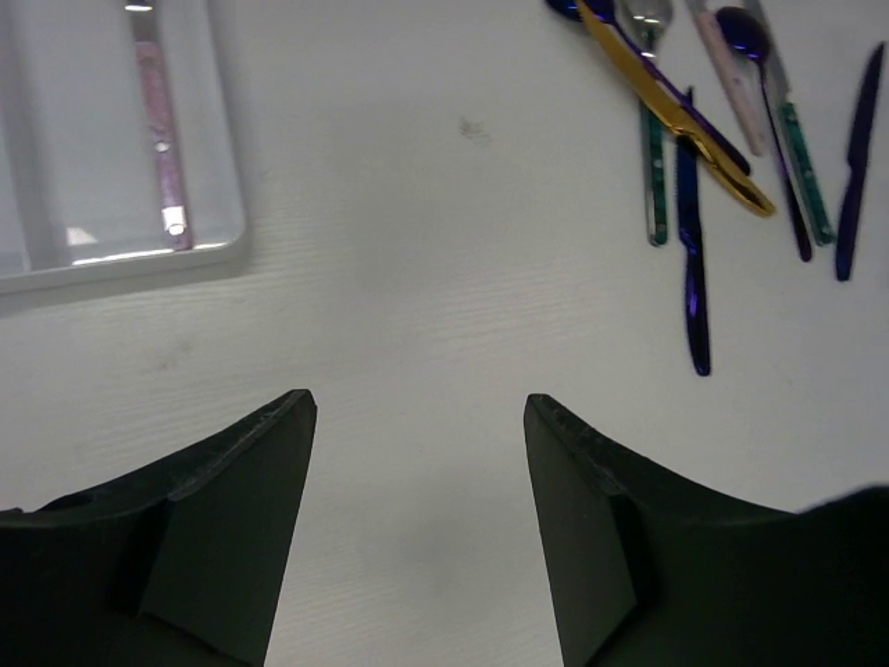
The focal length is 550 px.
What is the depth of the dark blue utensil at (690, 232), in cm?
39.6
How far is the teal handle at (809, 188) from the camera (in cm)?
42.9
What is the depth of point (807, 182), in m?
0.416
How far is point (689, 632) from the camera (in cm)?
6.0
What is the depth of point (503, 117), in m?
0.360
